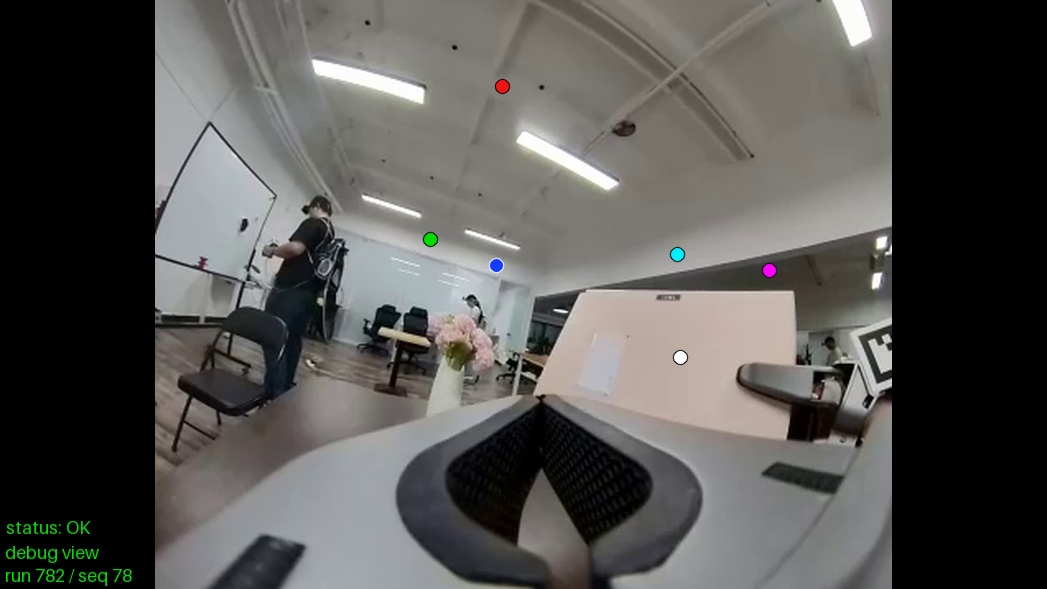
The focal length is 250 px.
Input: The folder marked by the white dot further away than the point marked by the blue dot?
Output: No
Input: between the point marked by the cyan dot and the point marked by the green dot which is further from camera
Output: The point marked by the green dot
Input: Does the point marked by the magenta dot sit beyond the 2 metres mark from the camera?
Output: Yes
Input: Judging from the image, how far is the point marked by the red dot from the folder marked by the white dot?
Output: 3.3 metres
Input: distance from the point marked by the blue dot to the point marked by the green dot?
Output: 1.7 metres
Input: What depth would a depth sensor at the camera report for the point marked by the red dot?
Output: 2.4 metres
